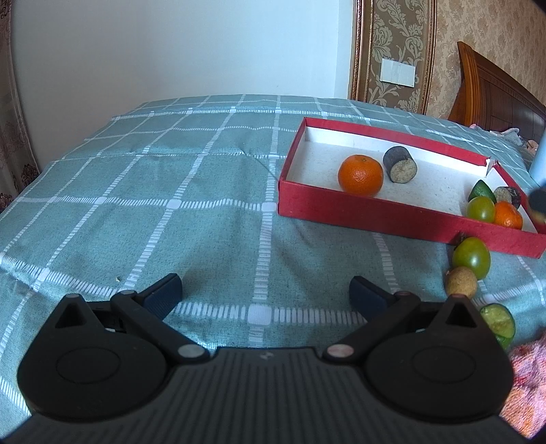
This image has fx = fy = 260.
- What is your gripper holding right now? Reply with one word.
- Nothing
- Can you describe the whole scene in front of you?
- A red-sided tray with a white inside sits on a surface covered by a blue-green cloth with pale stripes, and it holds several small fruit-like objects. A few more of these objects lie on the cloth at the right, near something pink at the corner. Behind are a pale wall, a patterned panel and a piece of dark brown wood, and the black jaws of the gripper show at the bottom.
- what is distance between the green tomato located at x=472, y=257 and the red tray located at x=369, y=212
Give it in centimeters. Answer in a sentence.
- My estimate is 9.2 cm.
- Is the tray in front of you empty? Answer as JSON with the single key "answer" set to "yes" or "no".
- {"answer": "no"}
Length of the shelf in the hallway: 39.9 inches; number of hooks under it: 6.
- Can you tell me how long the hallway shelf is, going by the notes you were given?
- The hallway shelf is 39.9 inches long.
